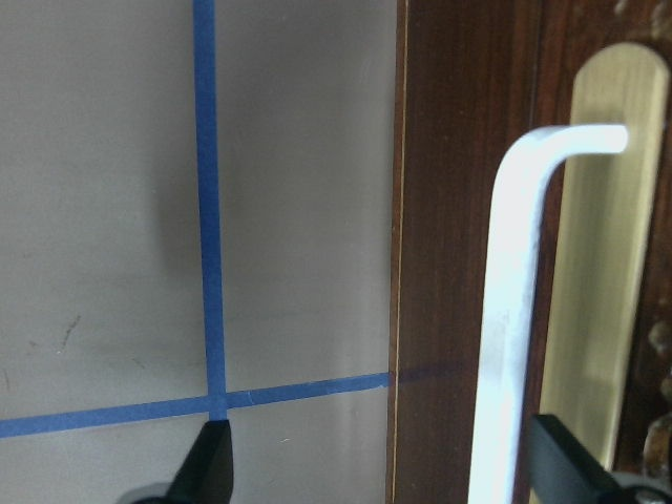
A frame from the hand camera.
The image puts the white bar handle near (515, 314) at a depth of 13cm.
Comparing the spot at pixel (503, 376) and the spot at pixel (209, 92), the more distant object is the spot at pixel (209, 92).
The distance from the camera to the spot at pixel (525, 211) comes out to 13cm.
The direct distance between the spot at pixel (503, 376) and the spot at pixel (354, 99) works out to 18cm.
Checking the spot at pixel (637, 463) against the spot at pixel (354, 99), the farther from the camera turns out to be the spot at pixel (354, 99).
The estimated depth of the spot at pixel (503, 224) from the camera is 13cm.
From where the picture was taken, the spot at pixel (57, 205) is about 23cm away.
